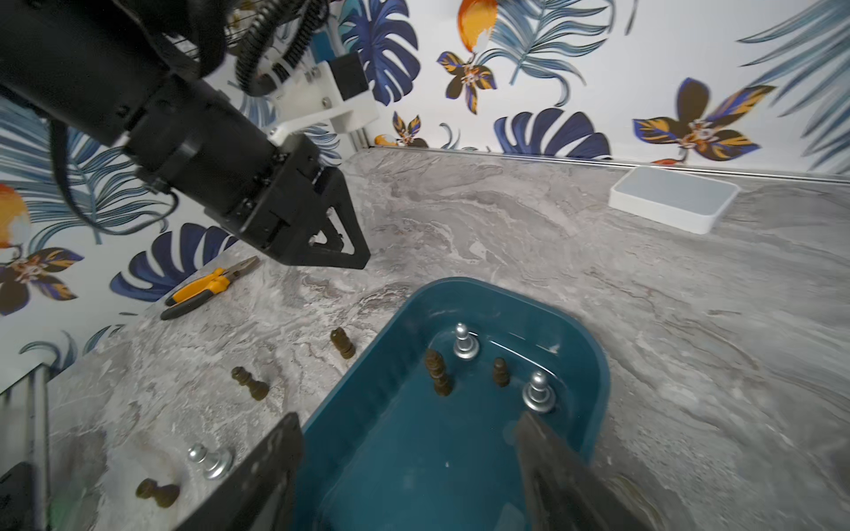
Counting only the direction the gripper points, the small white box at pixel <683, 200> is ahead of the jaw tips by 27.0 cm.
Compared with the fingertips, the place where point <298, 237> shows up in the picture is higher.
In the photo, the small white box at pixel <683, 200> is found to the right of the gripper.
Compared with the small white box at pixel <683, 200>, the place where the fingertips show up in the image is lower.
